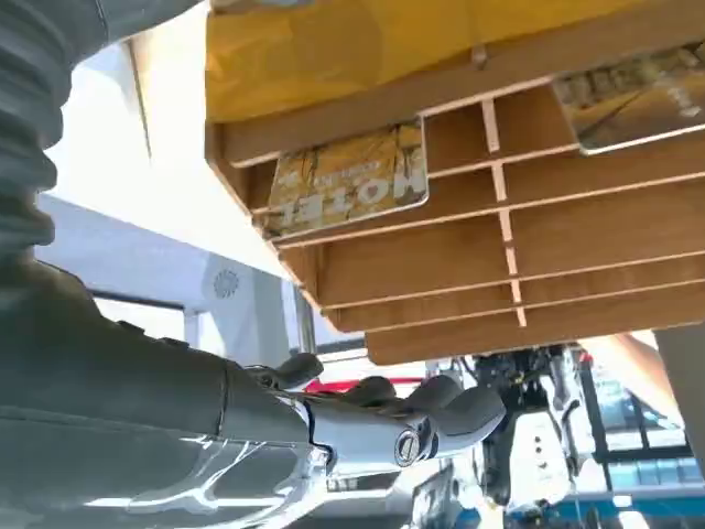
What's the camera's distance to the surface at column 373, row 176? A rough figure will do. 6 in
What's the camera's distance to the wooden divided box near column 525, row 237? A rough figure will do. 9 in
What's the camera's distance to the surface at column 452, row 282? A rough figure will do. 9 in
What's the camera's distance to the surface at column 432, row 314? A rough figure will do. 10 in
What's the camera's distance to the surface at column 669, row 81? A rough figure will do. 5 in
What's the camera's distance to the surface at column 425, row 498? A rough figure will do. 203 in
